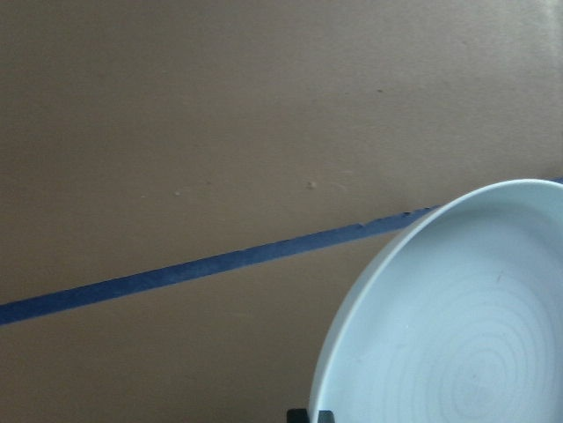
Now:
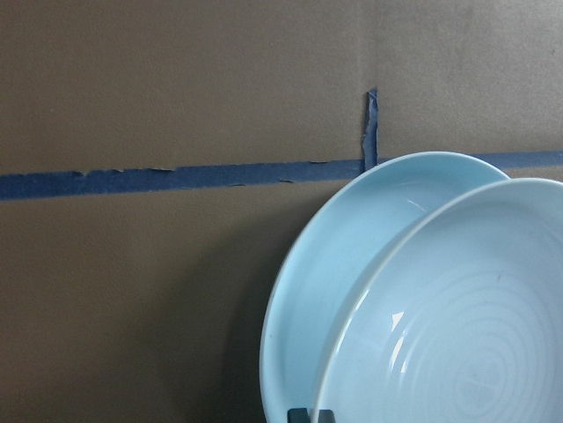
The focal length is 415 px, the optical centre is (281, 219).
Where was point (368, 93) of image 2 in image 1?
out of view
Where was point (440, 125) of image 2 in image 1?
out of view
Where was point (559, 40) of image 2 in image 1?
out of view
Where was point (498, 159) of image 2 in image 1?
out of view
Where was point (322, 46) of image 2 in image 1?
out of view
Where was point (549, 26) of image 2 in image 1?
out of view
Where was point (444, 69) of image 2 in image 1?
out of view
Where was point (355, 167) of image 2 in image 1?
out of view
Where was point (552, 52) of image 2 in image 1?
out of view
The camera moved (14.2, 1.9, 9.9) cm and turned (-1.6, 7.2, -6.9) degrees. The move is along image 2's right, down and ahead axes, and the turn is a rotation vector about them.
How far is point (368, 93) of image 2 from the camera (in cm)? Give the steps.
In image 1: out of view, so can't triangulate
Depth ≈ 20.7 cm
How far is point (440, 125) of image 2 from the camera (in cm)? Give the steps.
In image 1: out of view, so can't triangulate
Depth ≈ 22.4 cm
